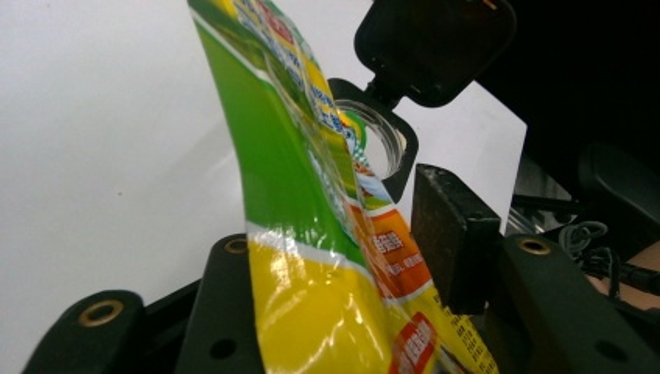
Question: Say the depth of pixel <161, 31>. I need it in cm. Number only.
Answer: 27.5

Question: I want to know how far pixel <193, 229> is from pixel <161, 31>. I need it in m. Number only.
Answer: 0.172

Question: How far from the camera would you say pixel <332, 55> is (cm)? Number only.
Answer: 35.0

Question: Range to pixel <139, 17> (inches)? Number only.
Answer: 10.7

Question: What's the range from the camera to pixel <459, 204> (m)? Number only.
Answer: 0.083

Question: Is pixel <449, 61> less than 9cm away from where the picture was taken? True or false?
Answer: false

